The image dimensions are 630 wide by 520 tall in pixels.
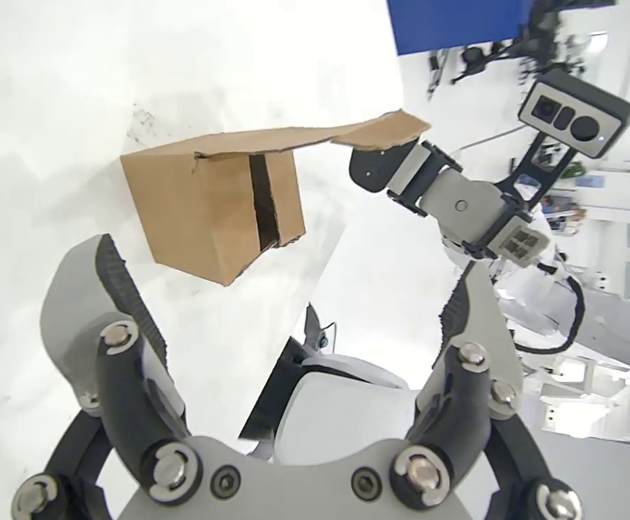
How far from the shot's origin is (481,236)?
247 millimetres

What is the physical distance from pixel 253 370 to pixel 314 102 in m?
0.305

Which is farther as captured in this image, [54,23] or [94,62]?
[94,62]

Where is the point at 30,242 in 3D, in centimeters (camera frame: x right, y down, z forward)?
(-16.0, -1.0, 17.2)

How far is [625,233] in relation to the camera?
6.229 m

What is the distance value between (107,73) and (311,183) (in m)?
0.235

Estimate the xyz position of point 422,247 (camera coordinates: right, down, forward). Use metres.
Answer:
(1.088, -0.127, 3.441)

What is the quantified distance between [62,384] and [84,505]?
0.581 feet

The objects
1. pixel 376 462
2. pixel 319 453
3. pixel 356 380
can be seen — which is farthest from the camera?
pixel 356 380

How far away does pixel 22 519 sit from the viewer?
0.058 metres

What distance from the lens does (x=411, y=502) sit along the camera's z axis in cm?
5.4

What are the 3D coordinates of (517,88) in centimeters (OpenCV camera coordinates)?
(336.0, -284.3, 547.9)

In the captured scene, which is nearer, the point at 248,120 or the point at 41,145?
the point at 41,145

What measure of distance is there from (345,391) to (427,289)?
3.663 m

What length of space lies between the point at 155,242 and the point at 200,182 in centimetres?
8.1

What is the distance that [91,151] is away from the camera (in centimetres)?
18.8

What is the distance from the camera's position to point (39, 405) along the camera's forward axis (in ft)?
0.622

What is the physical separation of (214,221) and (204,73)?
136 millimetres

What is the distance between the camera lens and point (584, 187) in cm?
629.3

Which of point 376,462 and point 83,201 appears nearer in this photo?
point 376,462

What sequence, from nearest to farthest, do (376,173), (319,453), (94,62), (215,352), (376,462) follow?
(376,462) → (94,62) → (376,173) → (215,352) → (319,453)

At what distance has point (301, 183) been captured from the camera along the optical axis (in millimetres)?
372

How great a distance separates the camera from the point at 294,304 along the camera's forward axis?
16.01 inches
